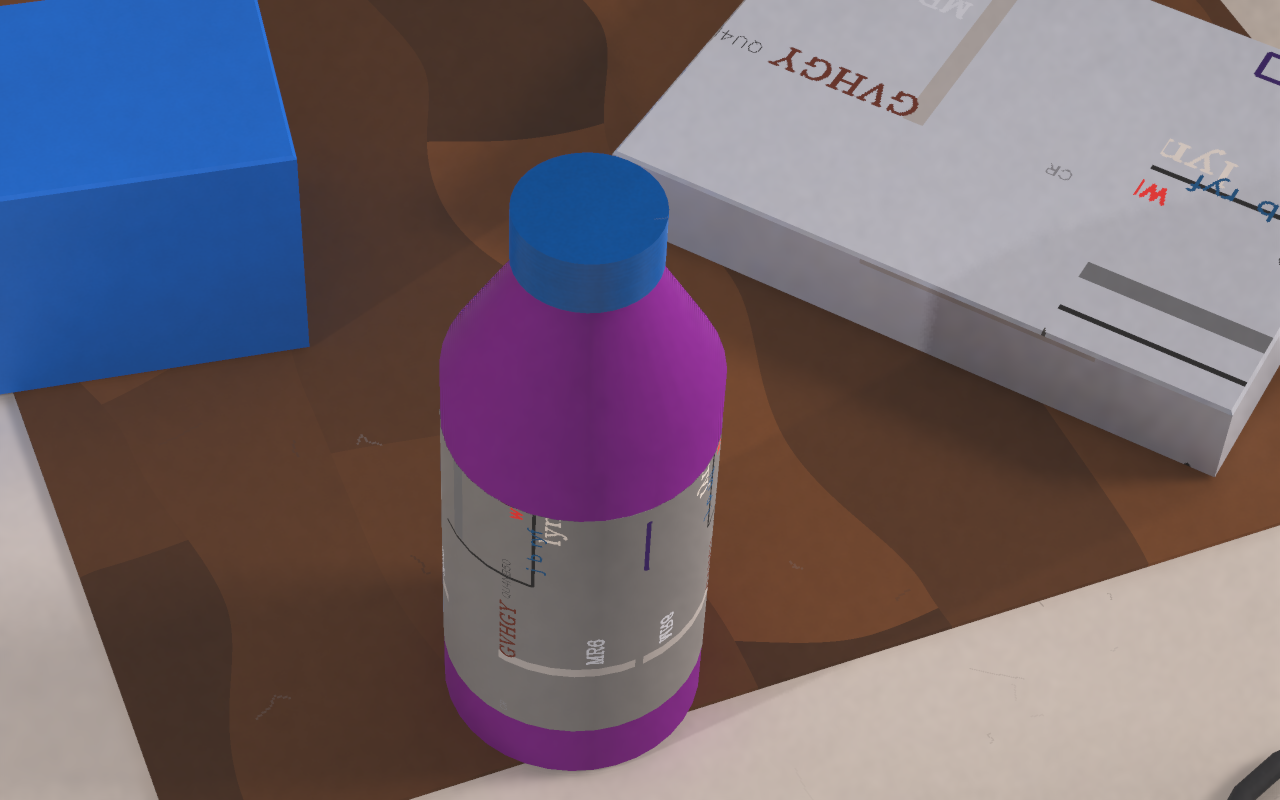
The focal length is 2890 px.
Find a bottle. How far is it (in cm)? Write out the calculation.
Position in the image: (579, 476)
Opposite edges: (441, 463), (718, 459)
Size in pixels = sqrt((718 - 441)^2 + (463 - 459)^2) = 277 px
Actual size: about 5.5 cm
Depth = focal length * actual size / size in pixels = 2890 * 5.5 / 277 = 57.4 cm
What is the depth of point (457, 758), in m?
0.630
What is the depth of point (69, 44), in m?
0.684
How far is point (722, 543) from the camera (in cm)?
67.3
